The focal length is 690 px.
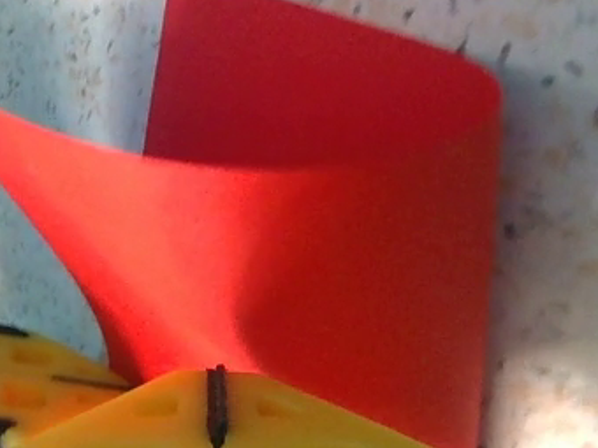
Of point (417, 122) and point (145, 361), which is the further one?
point (145, 361)

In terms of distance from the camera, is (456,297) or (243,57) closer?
(456,297)

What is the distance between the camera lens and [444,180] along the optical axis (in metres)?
0.104

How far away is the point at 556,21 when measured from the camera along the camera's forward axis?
9.3cm

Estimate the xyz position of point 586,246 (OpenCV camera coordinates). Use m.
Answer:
(0.038, 0.003, 0.097)

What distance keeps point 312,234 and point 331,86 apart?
2.6 cm

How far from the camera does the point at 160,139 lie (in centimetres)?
15.2

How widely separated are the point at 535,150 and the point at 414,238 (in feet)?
0.073

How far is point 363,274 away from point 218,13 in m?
0.058

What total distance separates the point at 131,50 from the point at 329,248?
0.228 ft

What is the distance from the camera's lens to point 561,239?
9.9 centimetres

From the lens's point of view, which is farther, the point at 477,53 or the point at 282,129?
the point at 282,129

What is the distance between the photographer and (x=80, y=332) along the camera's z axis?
18.9 centimetres

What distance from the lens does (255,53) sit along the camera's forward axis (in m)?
0.128

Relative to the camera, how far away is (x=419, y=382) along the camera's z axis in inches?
4.59

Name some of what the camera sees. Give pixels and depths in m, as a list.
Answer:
- paper [313,234]: 0.124 m

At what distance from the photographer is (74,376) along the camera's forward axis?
0.541 feet

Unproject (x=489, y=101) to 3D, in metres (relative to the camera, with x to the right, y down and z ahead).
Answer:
(0.027, -0.018, 0.100)
